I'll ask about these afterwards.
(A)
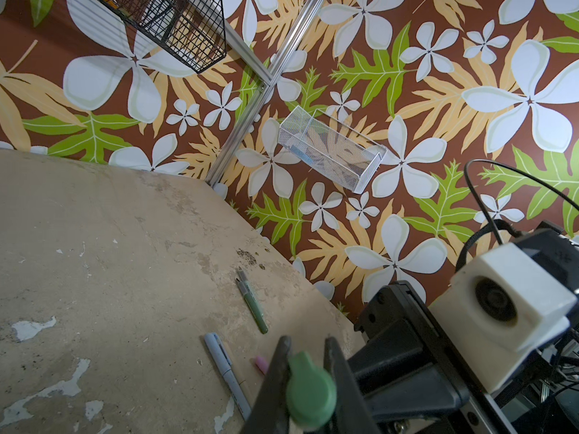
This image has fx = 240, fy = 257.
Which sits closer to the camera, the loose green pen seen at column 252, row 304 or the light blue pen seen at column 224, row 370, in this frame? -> light blue pen
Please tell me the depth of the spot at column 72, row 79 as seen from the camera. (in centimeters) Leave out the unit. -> 46.6
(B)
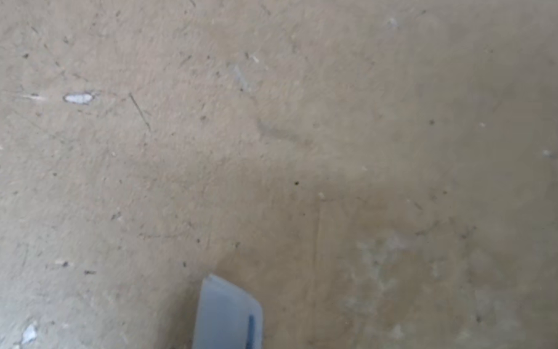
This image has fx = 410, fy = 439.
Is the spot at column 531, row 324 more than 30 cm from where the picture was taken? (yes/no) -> no
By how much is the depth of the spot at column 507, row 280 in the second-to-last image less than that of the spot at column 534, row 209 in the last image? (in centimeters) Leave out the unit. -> 3.1
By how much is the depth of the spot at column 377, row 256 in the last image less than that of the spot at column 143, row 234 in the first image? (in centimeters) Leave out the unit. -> 33.7
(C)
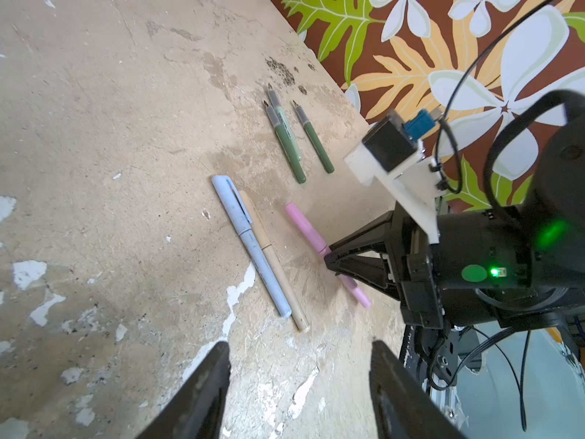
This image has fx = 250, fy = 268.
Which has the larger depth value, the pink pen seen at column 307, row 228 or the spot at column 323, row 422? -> pink pen seen at column 307, row 228
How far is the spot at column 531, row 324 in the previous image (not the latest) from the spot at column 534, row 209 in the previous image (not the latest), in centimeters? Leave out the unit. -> 2.8
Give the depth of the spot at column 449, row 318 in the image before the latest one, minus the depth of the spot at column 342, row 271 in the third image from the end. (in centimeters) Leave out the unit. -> -63.1
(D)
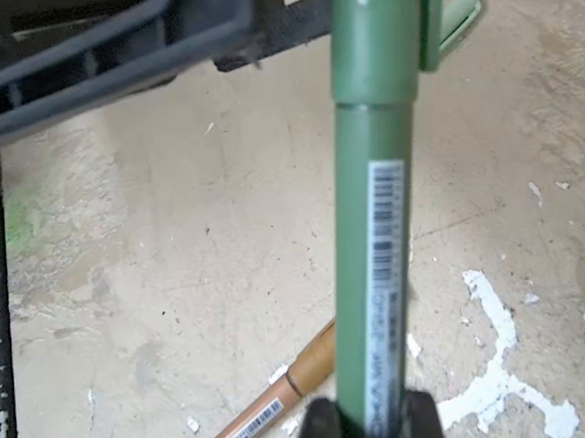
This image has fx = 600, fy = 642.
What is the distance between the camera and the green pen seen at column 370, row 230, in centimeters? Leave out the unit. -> 8.7
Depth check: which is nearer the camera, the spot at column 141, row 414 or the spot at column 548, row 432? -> spot at column 548, row 432
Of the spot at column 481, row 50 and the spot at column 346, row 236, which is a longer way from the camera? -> spot at column 481, row 50
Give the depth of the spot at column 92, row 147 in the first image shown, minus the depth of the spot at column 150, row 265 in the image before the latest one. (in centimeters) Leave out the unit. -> 37.8
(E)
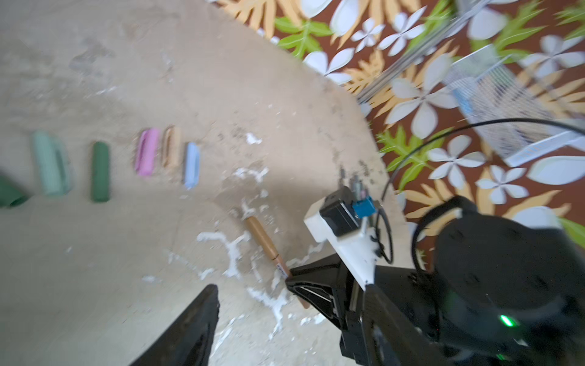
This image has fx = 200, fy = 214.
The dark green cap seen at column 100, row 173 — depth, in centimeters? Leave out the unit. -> 20.0
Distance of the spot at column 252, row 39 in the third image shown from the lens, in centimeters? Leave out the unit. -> 39.9
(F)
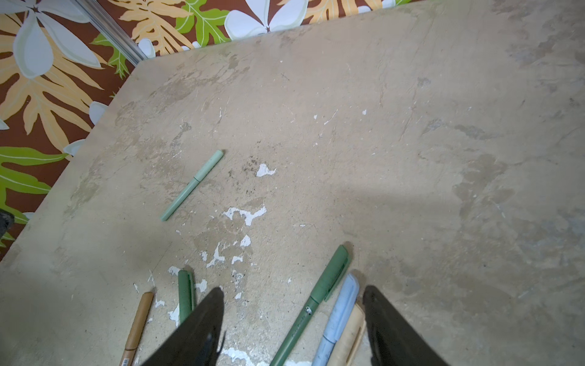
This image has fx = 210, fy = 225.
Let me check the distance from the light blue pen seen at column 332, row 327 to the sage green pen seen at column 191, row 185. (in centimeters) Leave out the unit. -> 27.0
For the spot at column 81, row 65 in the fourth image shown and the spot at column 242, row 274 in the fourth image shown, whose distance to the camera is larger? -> spot at column 242, row 274 in the fourth image shown
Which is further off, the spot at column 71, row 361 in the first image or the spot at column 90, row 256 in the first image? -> spot at column 90, row 256 in the first image
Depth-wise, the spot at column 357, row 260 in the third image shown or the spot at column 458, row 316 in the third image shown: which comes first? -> spot at column 357, row 260 in the third image shown
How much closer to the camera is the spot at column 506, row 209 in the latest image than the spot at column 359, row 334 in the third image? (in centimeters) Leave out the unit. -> 6.9
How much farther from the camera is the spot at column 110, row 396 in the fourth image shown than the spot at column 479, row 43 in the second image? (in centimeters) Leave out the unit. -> 19.7
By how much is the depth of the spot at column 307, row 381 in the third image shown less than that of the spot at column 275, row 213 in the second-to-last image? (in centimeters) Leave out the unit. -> 12.6
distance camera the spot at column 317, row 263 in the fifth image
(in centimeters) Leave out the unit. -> 24.8
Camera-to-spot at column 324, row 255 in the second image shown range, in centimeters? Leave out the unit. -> 11.6
